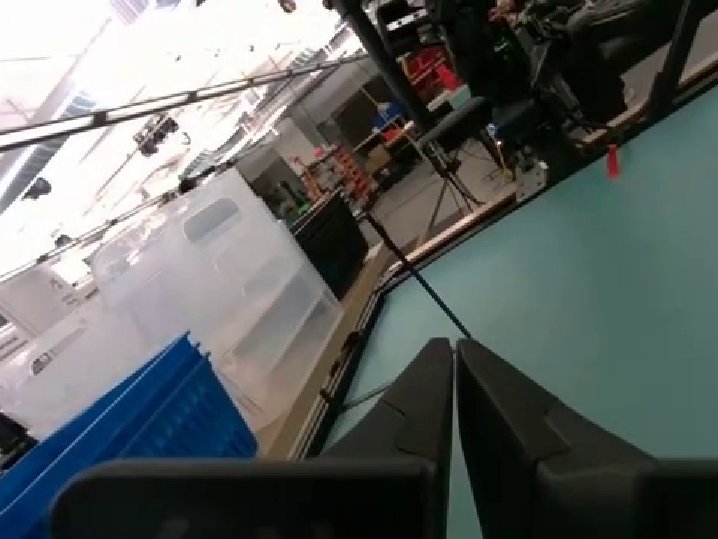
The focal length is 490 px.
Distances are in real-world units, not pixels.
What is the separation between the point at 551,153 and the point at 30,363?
582 mm

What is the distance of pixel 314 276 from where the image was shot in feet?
1.278

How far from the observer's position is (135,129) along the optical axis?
4802 mm

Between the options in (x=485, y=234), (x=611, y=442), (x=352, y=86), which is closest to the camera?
(x=611, y=442)

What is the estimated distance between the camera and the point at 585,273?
37.9 cm

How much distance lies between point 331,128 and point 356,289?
14.994 ft

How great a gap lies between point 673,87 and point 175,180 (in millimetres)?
4989

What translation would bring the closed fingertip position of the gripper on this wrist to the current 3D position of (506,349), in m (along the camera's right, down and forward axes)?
(0.099, 0.045, 0.276)

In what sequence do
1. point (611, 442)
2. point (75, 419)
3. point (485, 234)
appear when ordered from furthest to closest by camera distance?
point (485, 234) > point (75, 419) > point (611, 442)

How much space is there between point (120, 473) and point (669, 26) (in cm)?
73.1

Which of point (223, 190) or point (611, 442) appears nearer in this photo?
point (611, 442)

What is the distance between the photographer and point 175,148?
4.893 metres

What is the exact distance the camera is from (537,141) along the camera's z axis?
0.663 meters

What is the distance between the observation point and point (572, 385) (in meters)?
0.302

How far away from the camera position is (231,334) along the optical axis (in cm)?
30.6

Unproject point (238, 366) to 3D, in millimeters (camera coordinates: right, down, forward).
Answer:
(-71, 58, 297)

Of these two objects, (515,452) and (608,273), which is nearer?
(515,452)

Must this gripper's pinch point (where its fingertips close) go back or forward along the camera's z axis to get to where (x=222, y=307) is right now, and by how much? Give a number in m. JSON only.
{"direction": "forward", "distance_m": 0.201}

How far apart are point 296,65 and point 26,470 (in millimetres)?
4962

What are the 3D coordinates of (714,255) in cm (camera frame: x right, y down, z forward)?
(23.2, -0.9, 29.1)

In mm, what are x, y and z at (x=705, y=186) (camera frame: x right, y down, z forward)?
(266, -64, 345)

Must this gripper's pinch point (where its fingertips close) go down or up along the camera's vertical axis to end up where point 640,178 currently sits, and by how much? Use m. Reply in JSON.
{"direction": "up", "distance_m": 0.104}

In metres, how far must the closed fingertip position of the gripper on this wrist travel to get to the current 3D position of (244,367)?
0.215

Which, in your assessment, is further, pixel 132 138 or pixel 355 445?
pixel 132 138

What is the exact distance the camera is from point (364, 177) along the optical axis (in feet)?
15.781

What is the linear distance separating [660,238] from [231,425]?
0.323 metres

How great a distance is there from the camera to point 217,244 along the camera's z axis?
32.8cm
